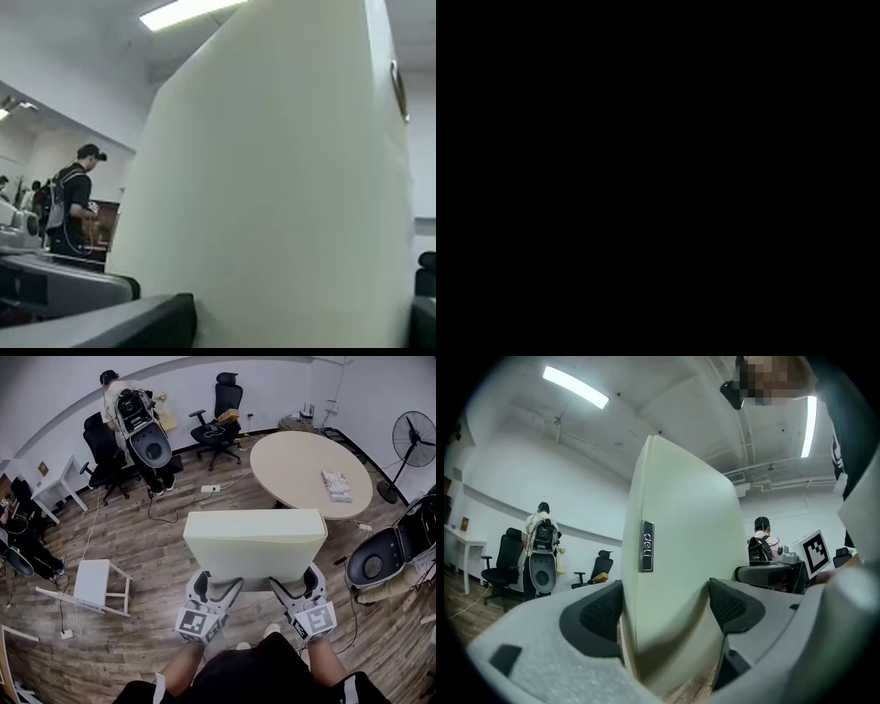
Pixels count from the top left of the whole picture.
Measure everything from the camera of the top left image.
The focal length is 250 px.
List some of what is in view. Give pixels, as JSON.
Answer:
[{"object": "slab", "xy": [273, 251]}]

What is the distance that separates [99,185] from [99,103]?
1216 millimetres

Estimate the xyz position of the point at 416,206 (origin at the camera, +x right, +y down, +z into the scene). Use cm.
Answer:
(169.8, 29.0, 174.0)

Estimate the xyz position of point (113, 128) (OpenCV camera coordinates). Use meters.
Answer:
(-1.332, -0.563, 3.249)

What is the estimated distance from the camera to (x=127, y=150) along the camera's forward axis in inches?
146.22

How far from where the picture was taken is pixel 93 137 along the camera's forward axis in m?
3.528

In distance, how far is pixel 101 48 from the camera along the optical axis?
294.2cm

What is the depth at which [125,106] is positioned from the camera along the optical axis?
11.046ft

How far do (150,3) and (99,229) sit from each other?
3.184 metres

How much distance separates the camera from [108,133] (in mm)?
3201

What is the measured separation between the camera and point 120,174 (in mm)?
3853

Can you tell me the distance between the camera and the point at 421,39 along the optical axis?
1813mm

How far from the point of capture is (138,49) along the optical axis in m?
3.275
